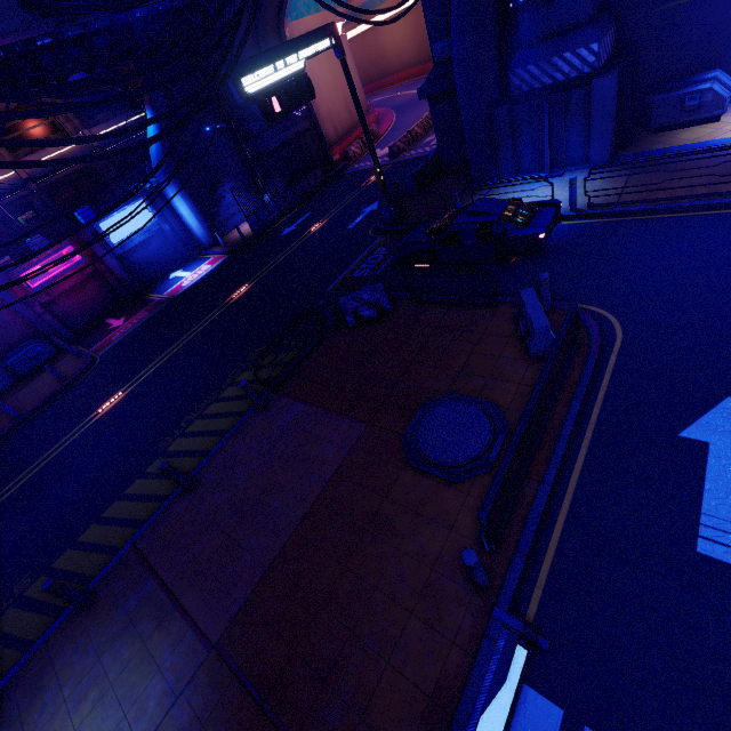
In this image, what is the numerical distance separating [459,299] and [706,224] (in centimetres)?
650

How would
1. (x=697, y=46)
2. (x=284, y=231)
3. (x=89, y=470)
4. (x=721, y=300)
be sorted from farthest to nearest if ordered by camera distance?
(x=284, y=231) → (x=697, y=46) → (x=89, y=470) → (x=721, y=300)

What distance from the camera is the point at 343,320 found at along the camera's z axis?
40.8ft

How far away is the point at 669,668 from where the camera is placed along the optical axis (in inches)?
172

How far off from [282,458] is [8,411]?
1595cm

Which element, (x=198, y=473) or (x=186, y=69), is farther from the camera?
(x=198, y=473)

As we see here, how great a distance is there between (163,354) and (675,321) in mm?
17790

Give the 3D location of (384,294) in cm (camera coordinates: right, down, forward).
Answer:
(59, -223, 1144)

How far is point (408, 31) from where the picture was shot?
168ft

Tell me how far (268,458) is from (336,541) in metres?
3.03

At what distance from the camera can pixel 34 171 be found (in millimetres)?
23766

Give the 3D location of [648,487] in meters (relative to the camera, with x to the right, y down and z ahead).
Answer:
(4.48, 1.93, 5.80)

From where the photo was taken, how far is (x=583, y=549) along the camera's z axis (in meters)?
5.52

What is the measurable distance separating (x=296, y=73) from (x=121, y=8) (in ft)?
24.8

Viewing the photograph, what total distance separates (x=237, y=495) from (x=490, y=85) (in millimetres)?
16481

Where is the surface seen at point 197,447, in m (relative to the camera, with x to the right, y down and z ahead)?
(-4.94, 2.40, 10.73)

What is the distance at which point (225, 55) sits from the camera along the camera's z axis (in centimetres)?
802

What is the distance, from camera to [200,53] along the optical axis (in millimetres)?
23172

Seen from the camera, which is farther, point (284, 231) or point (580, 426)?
point (284, 231)

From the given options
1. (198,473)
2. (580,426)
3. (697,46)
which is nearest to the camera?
(580,426)

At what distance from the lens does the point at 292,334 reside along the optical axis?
44.0 ft

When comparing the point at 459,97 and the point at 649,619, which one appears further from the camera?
the point at 459,97

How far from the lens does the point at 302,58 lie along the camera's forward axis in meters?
12.2
